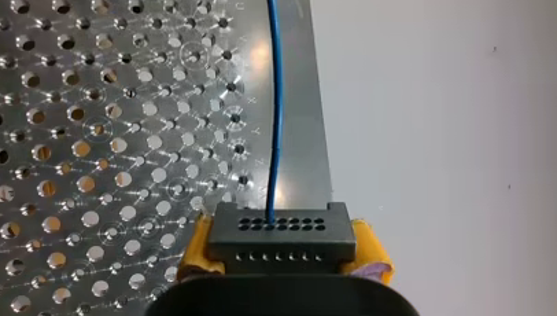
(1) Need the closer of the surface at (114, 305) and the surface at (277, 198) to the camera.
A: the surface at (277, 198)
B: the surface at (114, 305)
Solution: B
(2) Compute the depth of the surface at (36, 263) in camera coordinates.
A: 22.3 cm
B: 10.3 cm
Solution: A
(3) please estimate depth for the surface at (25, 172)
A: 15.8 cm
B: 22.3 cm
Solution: B
